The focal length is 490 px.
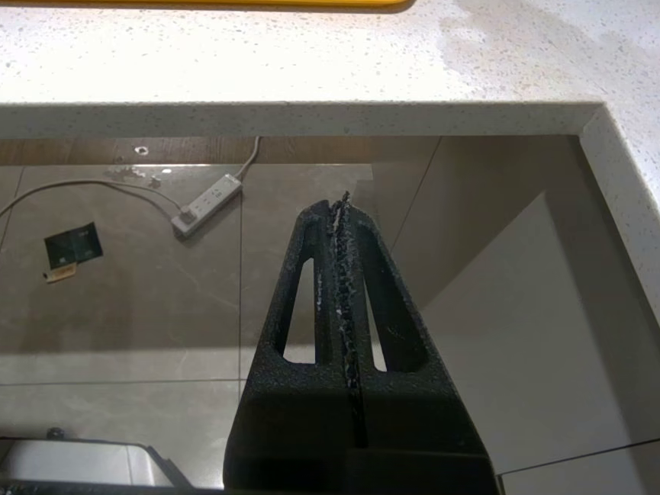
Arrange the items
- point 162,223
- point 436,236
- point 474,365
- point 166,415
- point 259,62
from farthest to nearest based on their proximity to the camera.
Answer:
1. point 162,223
2. point 166,415
3. point 436,236
4. point 474,365
5. point 259,62

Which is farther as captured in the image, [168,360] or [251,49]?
[168,360]

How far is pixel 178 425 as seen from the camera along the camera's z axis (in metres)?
1.016

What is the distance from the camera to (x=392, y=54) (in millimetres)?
390

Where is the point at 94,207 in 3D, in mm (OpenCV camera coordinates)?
(-620, -107, 1238)

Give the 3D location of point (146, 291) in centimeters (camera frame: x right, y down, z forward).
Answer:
(-44.0, 10.5, 114.6)

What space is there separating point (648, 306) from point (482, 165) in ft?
1.012

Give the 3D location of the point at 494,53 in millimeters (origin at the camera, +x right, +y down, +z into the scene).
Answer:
(131, -156, 404)

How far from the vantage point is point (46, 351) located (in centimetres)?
104.7

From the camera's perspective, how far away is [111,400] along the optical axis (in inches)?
40.11

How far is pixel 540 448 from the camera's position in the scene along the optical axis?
1.762 feet

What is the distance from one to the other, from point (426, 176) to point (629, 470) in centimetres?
56.1

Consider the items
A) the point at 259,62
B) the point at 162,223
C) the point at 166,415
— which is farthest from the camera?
the point at 162,223

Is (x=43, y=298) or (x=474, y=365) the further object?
(x=43, y=298)

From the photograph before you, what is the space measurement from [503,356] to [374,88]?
0.391 metres

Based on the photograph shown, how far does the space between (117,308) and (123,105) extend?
88.6 cm

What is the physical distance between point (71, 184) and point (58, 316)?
0.382 metres

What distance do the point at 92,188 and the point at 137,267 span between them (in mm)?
279

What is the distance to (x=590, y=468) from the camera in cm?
46.0

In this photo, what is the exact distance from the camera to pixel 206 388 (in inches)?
41.82

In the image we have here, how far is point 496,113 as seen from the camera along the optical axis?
388mm

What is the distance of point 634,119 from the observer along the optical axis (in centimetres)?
38.5

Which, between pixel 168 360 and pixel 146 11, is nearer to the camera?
pixel 146 11
